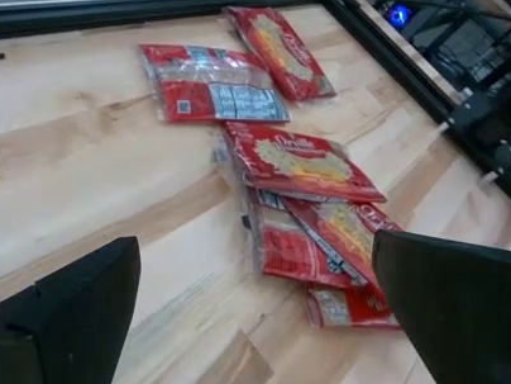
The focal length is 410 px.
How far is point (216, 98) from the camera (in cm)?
42.3
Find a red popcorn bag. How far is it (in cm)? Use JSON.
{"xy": [271, 38], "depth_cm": 54.4}
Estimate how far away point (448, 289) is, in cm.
7.5
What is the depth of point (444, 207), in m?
0.554
